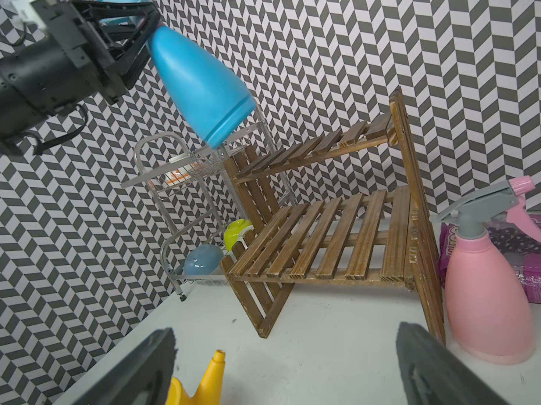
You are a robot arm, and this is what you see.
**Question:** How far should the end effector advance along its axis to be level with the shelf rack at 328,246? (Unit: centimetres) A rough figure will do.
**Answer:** 23 cm

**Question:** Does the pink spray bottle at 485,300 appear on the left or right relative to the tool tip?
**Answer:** right

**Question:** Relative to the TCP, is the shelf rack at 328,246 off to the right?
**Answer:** yep

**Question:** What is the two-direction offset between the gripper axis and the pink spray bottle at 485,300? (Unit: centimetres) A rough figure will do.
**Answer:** right 23 cm, down 13 cm

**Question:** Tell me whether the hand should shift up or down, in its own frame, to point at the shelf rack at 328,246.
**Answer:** down

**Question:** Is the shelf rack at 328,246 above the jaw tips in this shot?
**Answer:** yep

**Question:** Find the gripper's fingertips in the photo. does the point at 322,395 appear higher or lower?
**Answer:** lower

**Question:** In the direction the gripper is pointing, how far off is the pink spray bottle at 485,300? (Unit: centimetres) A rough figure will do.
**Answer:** 13 cm

